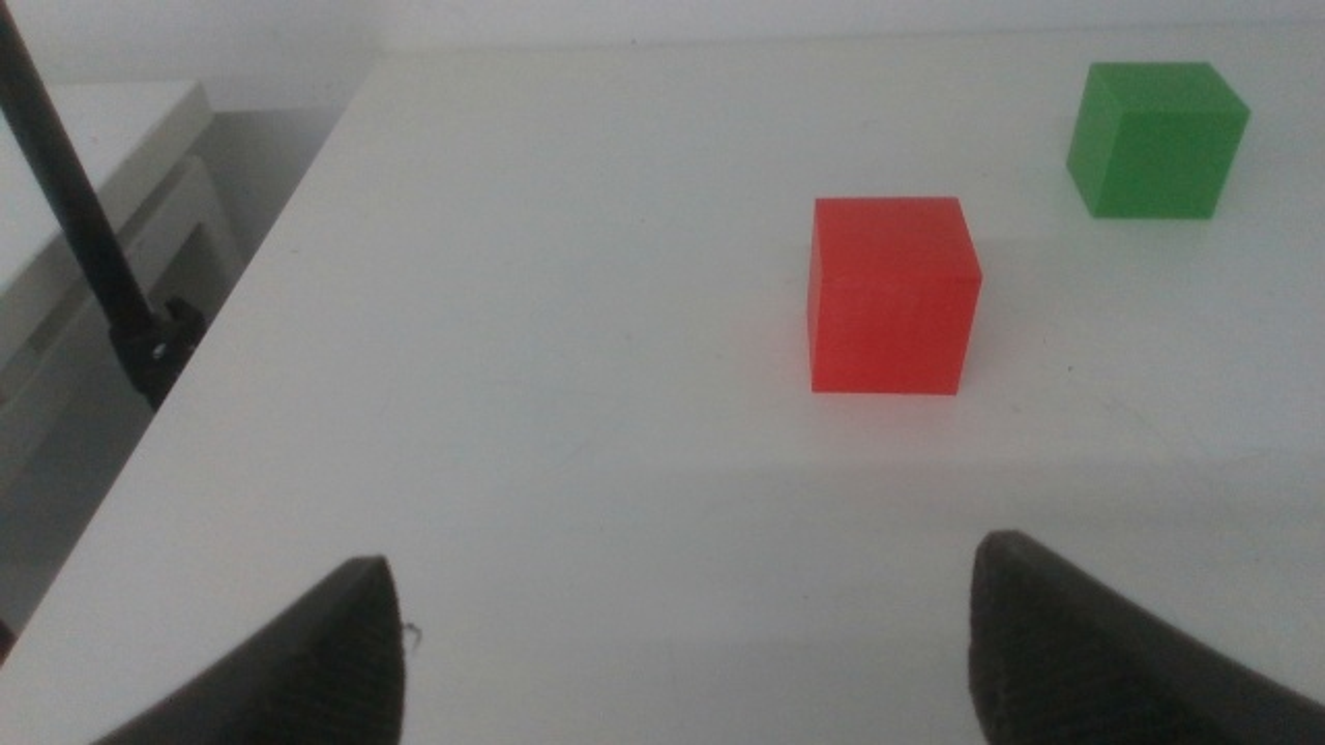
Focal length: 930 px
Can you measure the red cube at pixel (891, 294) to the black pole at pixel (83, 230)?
36.4 cm.
